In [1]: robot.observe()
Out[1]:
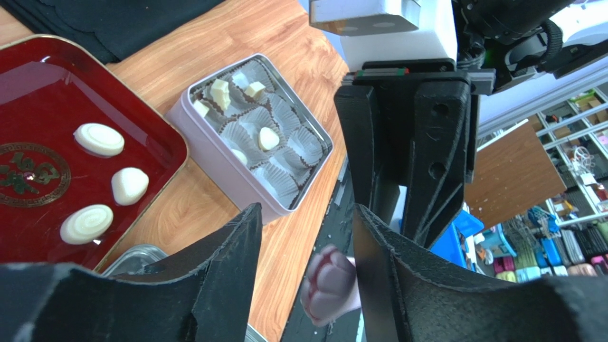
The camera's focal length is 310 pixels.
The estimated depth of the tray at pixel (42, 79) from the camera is 27.5 cm.
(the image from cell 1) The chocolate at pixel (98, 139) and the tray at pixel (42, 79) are 7.3 cm apart.
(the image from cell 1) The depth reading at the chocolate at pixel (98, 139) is 27.7 cm.
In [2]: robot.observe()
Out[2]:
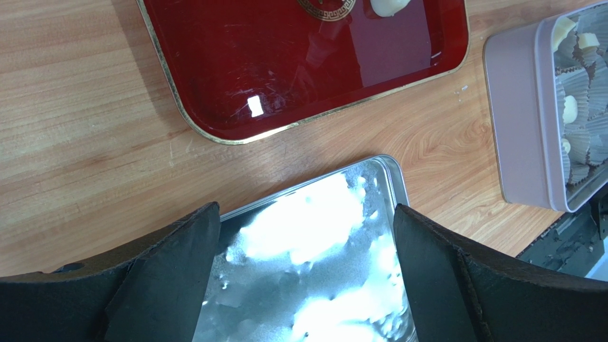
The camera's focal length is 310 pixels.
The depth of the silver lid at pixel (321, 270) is 22.5 cm.
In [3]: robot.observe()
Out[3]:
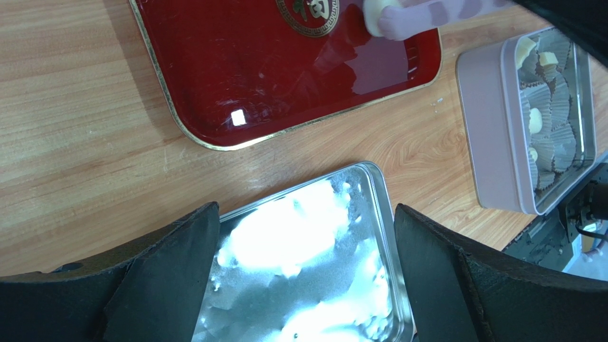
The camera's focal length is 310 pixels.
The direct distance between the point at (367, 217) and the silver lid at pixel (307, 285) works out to 7.6 cm.
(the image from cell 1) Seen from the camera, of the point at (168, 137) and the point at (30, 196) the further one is the point at (168, 137).
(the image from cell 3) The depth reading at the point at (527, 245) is 42.3 cm.
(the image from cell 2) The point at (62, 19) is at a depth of 14.4 cm.
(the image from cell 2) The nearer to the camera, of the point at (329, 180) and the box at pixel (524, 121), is the point at (329, 180).
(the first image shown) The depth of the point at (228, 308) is 8.5 cm.
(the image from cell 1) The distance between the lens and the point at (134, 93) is 31.2 cm.
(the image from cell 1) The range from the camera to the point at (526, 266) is 349.4 cm.
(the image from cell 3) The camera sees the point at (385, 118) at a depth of 27.1 cm.
